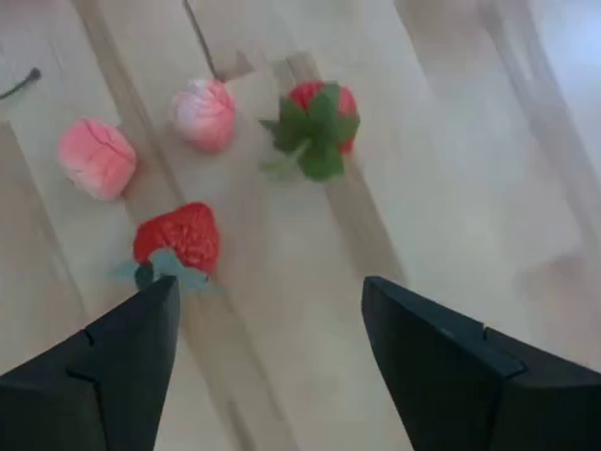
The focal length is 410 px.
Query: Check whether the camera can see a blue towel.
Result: no
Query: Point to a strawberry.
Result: 180,238
